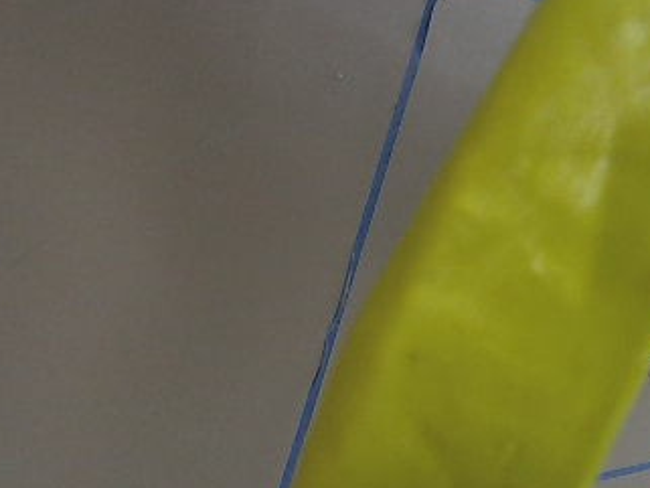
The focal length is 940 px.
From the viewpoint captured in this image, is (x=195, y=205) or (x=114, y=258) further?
(x=195, y=205)

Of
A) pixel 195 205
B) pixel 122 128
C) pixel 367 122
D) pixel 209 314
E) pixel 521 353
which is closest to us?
pixel 521 353

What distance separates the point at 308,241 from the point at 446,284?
0.406m

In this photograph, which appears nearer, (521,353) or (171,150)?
(521,353)

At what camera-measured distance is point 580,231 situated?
139mm

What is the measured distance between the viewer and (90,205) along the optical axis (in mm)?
416

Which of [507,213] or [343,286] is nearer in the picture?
[507,213]

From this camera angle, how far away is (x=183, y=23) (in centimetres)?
42.6

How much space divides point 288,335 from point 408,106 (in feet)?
0.523

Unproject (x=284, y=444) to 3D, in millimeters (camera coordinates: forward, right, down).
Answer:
(583, -25, 122)

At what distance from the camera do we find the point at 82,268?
42.2 cm

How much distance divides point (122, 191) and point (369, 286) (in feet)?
0.722

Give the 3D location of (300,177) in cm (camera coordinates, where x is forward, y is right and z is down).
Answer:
(52.1, -1.4, -3.7)

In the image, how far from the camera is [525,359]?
13.8 centimetres

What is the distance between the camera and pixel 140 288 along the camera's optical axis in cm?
45.4

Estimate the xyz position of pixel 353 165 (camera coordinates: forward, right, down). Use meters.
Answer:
(0.556, 0.017, -0.047)

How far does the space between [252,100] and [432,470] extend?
14.16 inches

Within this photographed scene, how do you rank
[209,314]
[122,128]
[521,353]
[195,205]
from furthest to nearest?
1. [209,314]
2. [195,205]
3. [122,128]
4. [521,353]

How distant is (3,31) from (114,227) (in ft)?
0.355

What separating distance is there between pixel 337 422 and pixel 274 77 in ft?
1.186

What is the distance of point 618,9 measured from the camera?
5.52 inches

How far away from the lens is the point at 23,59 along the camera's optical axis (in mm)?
369

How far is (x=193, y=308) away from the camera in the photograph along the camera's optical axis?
0.486 meters
